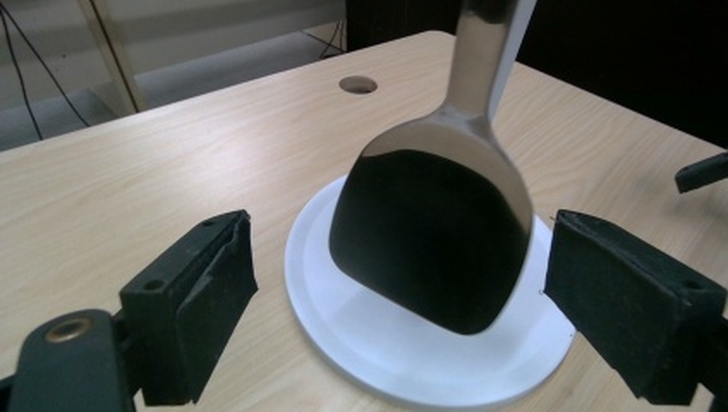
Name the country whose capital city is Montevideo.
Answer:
Montevideo is the capital of Uruguay.
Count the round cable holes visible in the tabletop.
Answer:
There is one round hole in the tabletop.
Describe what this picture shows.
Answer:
A spatula with a dark, shiny blade stands upright over a round white plate on a light wooden table, with open black gripper jaws on either side.
I want to know how far the surface at (x=28, y=64) is from the camera. [m] Digits only.
Answer:
1.067
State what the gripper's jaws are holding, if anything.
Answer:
Nothing; the jaws are open
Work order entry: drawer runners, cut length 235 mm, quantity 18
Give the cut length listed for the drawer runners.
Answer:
235 mm
